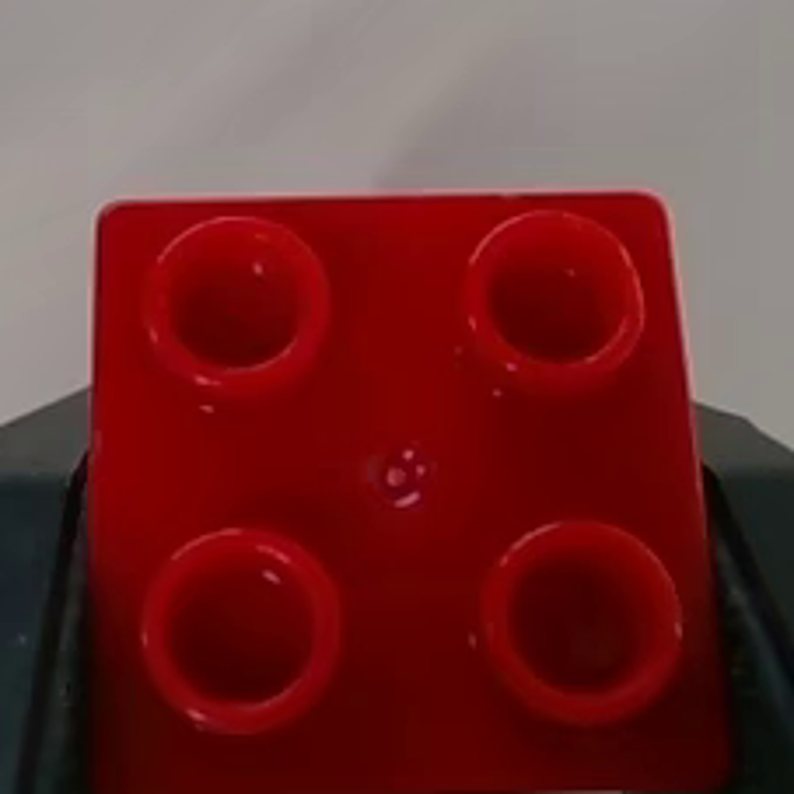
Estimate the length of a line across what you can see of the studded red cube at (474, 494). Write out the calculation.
Physical size ≈ 3.2 cm
Edge pixels: (89, 503), (698, 489)
Size in the image = sqrt((698 - 89)^2 + (503 - 489)^2) = 609 px
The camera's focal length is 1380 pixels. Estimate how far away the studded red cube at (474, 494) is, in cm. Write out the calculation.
Depth = focal length * physical size / size in the image = 1380 * 3.2 / 609 = 7.3 cm
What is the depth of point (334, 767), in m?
0.069
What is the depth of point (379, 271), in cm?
7.6
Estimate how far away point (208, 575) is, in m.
0.069
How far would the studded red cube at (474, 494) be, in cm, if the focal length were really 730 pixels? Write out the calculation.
Depth = focal length * physical size / size in the image = 730 * 3.2 / 609 = 3.8 cm
